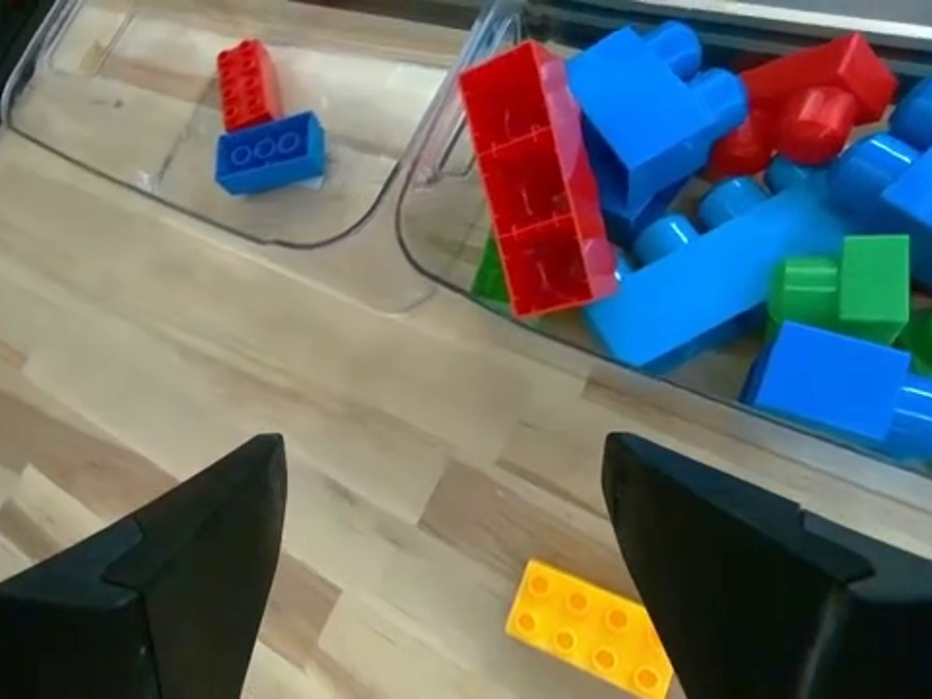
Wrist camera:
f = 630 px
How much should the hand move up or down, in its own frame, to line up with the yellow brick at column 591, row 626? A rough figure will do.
14 cm down
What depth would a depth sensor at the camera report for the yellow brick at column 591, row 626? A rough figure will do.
26 cm
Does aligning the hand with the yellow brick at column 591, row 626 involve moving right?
yes
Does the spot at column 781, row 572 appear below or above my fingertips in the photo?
below
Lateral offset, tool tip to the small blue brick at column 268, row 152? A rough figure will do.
8 cm to the left
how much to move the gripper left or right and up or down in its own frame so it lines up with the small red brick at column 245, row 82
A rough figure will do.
10 cm to the left and 7 cm up
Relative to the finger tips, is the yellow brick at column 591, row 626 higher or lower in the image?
lower
